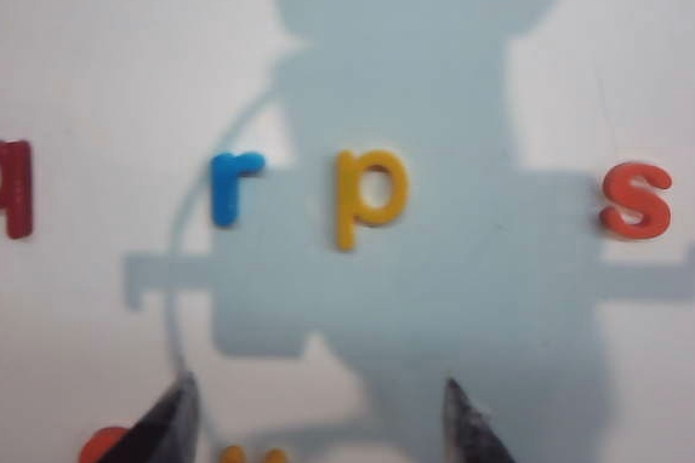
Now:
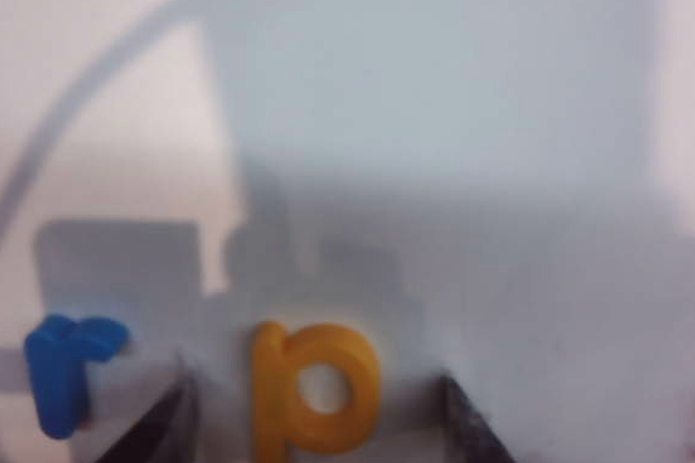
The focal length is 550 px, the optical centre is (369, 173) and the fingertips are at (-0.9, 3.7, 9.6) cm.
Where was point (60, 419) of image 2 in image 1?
[224, 210]
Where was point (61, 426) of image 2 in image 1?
[225, 214]
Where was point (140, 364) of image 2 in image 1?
[269, 182]
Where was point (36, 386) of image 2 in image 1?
[214, 188]
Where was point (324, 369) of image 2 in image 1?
[377, 176]
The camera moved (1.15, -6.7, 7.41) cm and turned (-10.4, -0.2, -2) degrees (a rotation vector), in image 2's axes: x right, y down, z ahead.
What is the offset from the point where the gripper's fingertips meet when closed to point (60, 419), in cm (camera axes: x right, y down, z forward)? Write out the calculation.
Same point in image 1: (224, 210)
Lens distortion: small
Corrected for the turn = (224, 210) rotated by (10.4, 0.2, 2) degrees = (226, 105)
Disparity in y = 105 - 419 = -314 px
Pixels from centre = 105 - 173 = -68 px
Depth = (focal length × move down - pixels from centre × move ahead) / disparity = (550 × (-6.7) - (-68) × 7.41) / (-314) = (-3685 - (-503.88)) / (-314) = -3181.12 / (-314) = 10.1 cm
Right of the camera = (x - centre x) × depth / focal length = (60 - 369) × 10.1 / 550 = -5.7 cm
Down from the camera = (y - centre y) × depth / focal length = (419 - 173) × 10.1 / 550 = 4.5 cm
Offset = (right, down, depth) - fingertips = (-5.7, 4.5, 10.1) - (-0.9, 3.7, 9.6) = (-4.8, 0.8, 0.5) cm
If I closed now, would that point be between the fingertips? maybe
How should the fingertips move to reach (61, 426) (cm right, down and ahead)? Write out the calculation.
Same point in image 1: (225, 214)
Lens distortion: small
Corrected for the turn = (225, 214) rotated by (10.4, 0.2, 2) degrees = (227, 109)
Disparity in y = 109 - 426 = -317 px
Pixels from centre = 109 - 173 = -64 px
Depth = (focal length × move down - pixels from centre × move ahead) / disparity = (550 × (-6.7) - (-64) × 7.41) / (-317) = (-3685 - (-474.24)) / (-317) = -3210.76 / (-317) = 10.1 cm
Right of the camera = (x - centre x) × depth / focal length = (61 - 369) × 10.1 / 550 = -5.7 cm
Down from the camera = (y - centre y) × depth / focal length = (426 - 173) × 10.1 / 550 = 4.6 cm
Offset = (right, down, depth) - fingertips = (-5.7, 4.6, 10.1) - (-0.9, 3.7, 9.6) = (-4.8, 0.9, 0.5) cm
If I closed now, would that point be between the fingertips? maybe
